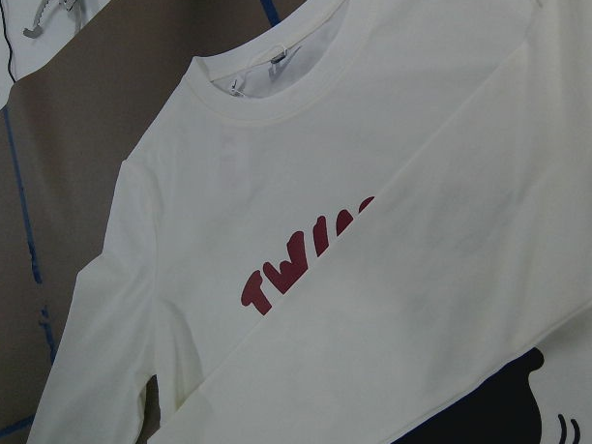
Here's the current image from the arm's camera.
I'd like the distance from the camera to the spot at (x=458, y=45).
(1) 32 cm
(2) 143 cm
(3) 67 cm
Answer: (1)
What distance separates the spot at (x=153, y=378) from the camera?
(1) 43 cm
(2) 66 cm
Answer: (1)
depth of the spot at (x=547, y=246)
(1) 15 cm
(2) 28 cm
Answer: (2)
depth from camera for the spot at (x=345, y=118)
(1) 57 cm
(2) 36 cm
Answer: (2)
